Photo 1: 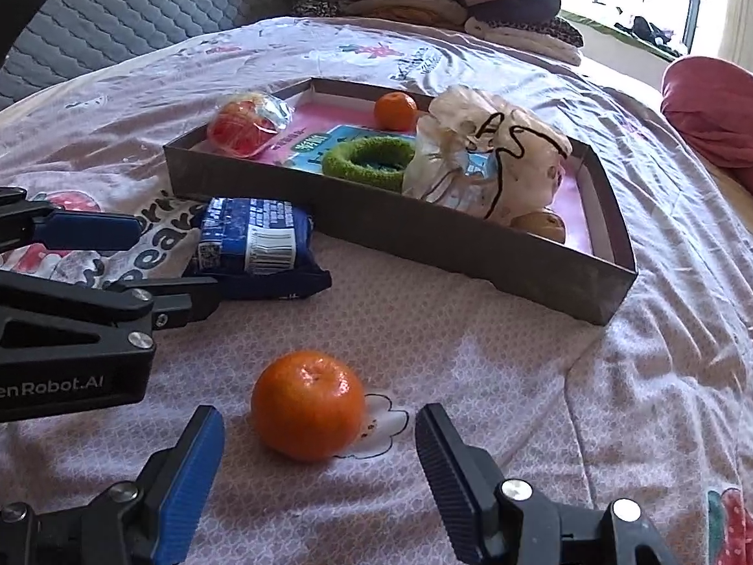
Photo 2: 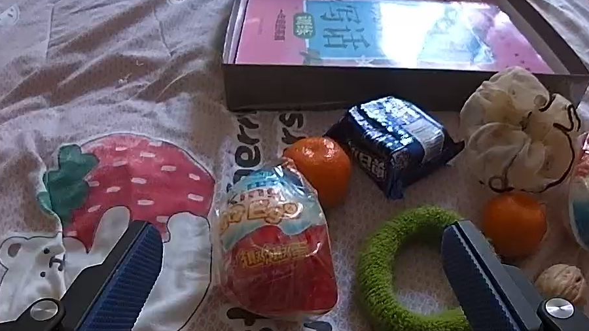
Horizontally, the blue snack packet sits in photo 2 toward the right.
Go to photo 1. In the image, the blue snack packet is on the left.
